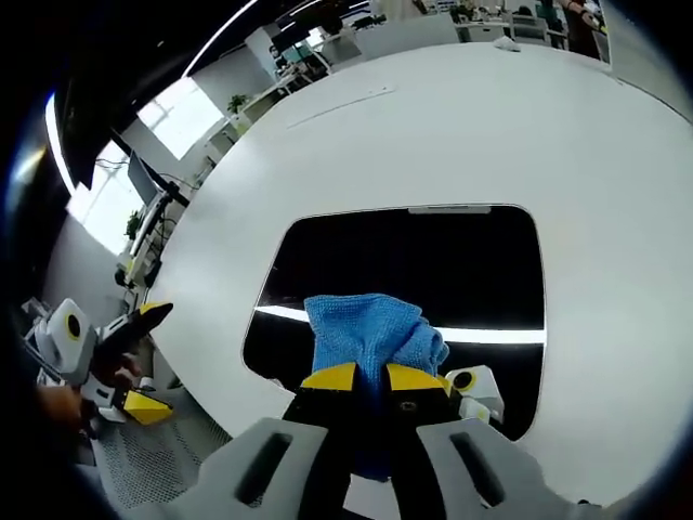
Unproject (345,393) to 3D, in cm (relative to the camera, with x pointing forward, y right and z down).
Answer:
(7.7, -0.5, 5.0)

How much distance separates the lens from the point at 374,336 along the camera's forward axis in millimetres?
104

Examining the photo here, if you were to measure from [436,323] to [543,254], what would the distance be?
0.300ft

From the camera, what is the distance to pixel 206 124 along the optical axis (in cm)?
329.4

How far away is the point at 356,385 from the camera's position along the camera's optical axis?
8.9 centimetres

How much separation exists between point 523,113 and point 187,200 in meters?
1.186

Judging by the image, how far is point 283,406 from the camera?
145mm

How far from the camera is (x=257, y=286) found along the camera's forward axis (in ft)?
0.733

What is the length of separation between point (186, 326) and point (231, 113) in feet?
15.400

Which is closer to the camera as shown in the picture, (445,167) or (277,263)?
(445,167)

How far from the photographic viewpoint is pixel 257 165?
1.417 ft

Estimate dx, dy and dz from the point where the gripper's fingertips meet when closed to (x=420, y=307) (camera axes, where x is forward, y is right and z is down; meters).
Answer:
(0.012, 0.028, -0.028)

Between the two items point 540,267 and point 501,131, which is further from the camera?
point 501,131

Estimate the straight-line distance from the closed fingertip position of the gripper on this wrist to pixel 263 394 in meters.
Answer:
0.111

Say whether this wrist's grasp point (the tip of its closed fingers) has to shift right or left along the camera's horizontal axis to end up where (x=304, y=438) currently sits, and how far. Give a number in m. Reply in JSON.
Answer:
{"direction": "left", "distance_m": 0.027}

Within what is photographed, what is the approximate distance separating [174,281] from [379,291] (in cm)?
45.4

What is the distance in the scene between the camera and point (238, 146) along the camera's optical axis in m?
0.683

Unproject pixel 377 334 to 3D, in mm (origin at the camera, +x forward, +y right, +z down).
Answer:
(104, 9, 33)

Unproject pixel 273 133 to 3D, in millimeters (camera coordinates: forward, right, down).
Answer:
(528, -239, -363)

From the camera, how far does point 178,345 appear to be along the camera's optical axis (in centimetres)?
25.2

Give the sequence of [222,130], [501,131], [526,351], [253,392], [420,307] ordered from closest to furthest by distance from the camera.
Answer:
[526,351] → [420,307] → [253,392] → [501,131] → [222,130]

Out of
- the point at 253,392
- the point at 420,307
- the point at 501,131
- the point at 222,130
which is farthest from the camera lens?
the point at 222,130

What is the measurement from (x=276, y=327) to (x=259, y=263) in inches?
3.62

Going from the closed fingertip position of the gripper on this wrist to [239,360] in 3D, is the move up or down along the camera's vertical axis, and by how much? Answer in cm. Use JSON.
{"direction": "down", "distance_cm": 3.9}

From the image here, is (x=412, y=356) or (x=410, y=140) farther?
(x=410, y=140)

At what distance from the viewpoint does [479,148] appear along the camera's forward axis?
0.626ft

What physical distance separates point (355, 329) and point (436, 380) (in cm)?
4.7
